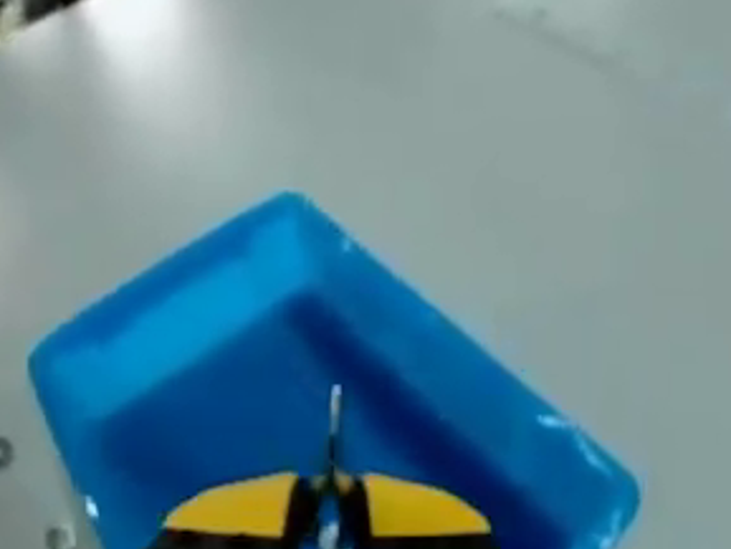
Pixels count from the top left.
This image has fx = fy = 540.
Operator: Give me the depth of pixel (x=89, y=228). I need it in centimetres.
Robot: 28.5 centimeters.
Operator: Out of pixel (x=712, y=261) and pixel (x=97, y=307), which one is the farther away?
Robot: Pixel (x=712, y=261).
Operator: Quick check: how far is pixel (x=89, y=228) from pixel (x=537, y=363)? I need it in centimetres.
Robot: 25.0 centimeters.
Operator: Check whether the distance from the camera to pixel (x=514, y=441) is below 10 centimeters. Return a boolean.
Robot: False
